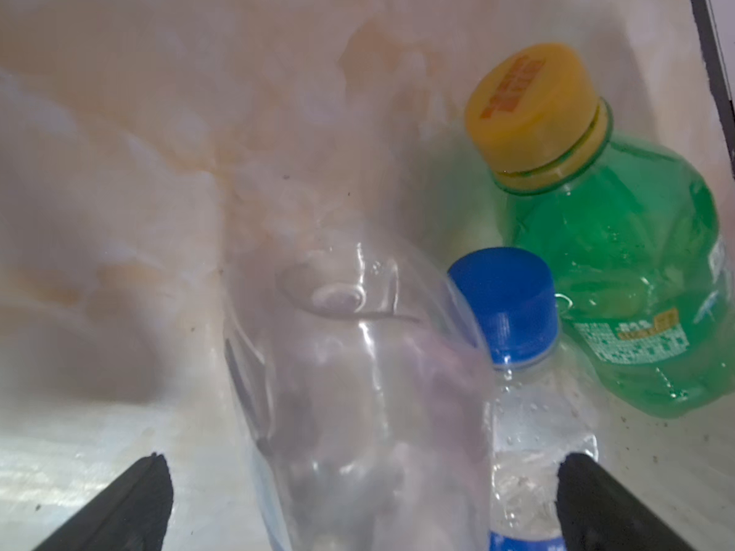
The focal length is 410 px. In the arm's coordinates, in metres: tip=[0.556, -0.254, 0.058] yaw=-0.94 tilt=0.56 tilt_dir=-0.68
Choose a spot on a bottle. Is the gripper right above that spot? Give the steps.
Bottle: pixel (610, 203)
Where the gripper would land: (284, 382)
Gap right in the image ~ 0.079 m
Gap up in the image ~ 0.052 m
Image right, in the arm's axes = (cos(yaw), sin(yaw)) = (cos(-0.94), sin(-0.94)) = (0.590, -0.808)
Image up, in the arm's axes = (-sin(yaw), cos(yaw)) = (0.808, 0.590)
Move = gap right * image right + gap up * image up = 0.079 * (0.590, -0.808) + 0.052 * (0.808, 0.590) = (0.089, -0.033) m
Target = tip + move = (0.556, -0.254) + (0.089, -0.033) = (0.645, -0.287) m
Distance to move = sqrt(0.089**2 + (-0.033)**2) = 0.095 m
Lined up (within 0.02 m)? 0.095 >= 0.02, so no
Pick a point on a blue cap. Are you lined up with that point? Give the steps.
Blue cap: pixel (503, 280)
Where the gripper would land: (284, 382)
Gap right in the image ~ 0.052 m
Gap up in the image ~ 0.032 m
Image right, in the arm's axes = (cos(yaw), sin(yaw)) = (cos(-0.94), sin(-0.94)) = (0.590, -0.808)
Image up, in the arm's axes = (-sin(yaw), cos(yaw)) = (0.808, 0.590)
Move = gap right * image right + gap up * image up = 0.052 * (0.590, -0.808) + 0.032 * (0.808, 0.590) = (0.057, -0.023) m
Target = tip + move = (0.556, -0.254) + (0.057, -0.023) = (0.613, -0.277) m
Distance to move = sqrt(0.057**2 + (-0.023)**2) = 0.061 m
Lined up (within 0.02 m)? 0.061 >= 0.02, so no
